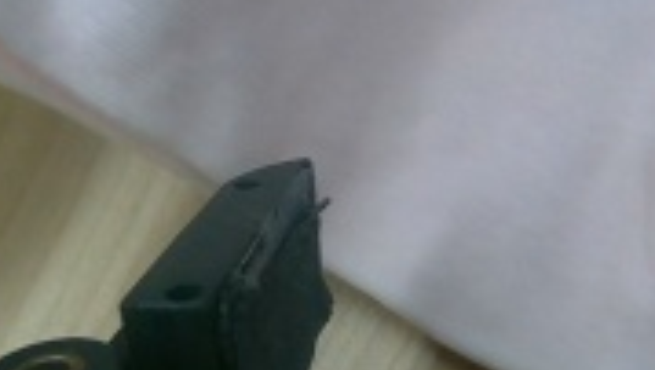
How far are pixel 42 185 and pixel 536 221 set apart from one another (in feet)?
0.30

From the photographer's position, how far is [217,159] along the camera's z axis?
11.6cm

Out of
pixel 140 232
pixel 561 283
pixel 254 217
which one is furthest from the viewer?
pixel 140 232

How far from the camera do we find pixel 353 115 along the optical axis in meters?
0.12

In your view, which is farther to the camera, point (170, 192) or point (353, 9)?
point (170, 192)

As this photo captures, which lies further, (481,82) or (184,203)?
(184,203)

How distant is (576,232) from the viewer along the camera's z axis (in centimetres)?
11.2

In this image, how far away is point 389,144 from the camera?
120mm

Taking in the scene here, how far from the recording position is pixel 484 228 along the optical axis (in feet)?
0.38

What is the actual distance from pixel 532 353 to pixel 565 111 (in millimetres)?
36

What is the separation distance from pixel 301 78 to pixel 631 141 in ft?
0.16

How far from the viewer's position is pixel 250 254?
0.256ft

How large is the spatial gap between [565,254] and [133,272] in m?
0.07

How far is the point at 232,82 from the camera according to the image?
11.7cm

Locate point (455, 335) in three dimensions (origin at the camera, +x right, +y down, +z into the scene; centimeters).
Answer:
(1.9, 2.2, 11.7)

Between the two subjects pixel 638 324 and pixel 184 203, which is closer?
pixel 638 324

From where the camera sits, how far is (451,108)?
120mm

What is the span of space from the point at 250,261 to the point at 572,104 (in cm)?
6.0

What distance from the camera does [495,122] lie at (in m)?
0.12

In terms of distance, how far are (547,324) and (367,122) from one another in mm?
40

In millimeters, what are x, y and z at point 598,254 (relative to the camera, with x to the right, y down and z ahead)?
(39, 10, 109)

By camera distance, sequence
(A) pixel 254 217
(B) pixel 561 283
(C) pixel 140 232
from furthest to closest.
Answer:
1. (C) pixel 140 232
2. (B) pixel 561 283
3. (A) pixel 254 217

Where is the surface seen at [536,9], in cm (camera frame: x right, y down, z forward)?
(3.3, -2.8, 12.3)
